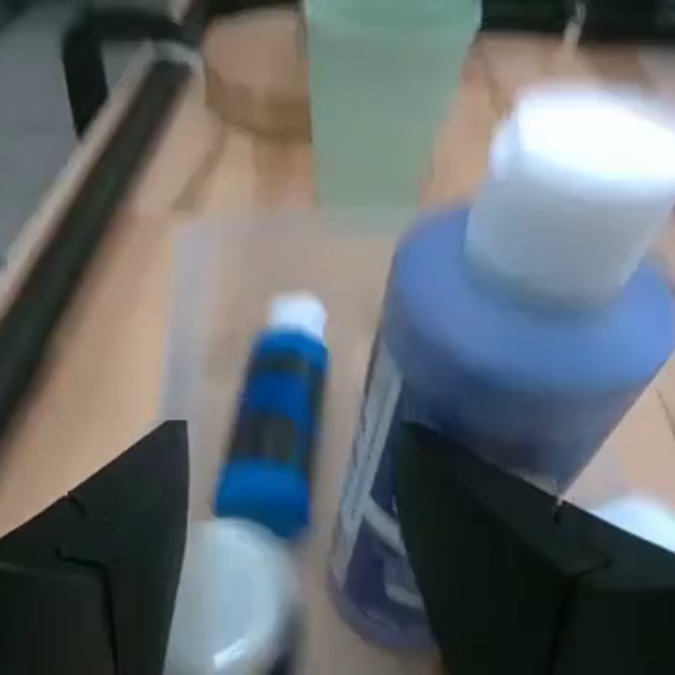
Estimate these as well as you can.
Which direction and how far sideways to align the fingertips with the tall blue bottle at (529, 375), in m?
Something like 0.031 m right.
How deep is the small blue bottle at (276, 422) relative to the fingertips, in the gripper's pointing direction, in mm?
92 mm.
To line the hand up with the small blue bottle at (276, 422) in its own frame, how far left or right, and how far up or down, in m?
Shift 0.002 m left and 0.043 m down.
